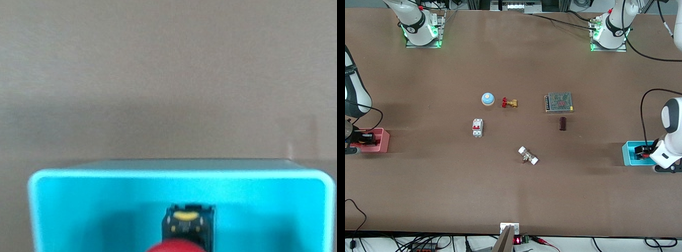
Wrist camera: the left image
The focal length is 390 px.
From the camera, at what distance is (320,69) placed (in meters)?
0.231

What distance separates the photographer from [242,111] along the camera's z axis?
24.1cm

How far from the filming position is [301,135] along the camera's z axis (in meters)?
0.237

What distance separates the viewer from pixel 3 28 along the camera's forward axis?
262 mm

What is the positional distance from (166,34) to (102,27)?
40mm

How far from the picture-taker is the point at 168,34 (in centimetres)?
24.5

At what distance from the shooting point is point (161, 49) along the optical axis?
0.808ft

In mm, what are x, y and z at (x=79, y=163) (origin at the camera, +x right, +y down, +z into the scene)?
(-58, 25, 262)

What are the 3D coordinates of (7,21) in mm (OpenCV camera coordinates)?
(-101, -65, 261)

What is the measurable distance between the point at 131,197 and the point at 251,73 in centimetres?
11.0

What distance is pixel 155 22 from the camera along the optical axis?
0.805 feet

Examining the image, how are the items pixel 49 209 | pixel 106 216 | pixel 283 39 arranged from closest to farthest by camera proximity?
pixel 49 209 → pixel 283 39 → pixel 106 216

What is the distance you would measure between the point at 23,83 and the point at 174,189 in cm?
11.9

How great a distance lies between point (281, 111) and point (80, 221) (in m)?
0.138

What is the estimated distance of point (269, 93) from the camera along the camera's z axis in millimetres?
238

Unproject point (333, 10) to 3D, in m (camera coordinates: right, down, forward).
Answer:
(0.095, -0.067, 0.227)

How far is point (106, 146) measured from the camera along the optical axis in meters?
0.258

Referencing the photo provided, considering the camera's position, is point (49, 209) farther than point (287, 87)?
No

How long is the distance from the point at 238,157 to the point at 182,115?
4.4 centimetres

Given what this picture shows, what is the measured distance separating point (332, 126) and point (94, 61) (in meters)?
0.152

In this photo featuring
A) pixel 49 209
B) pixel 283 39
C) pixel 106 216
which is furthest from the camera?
pixel 106 216

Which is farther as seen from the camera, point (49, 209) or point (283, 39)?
point (283, 39)
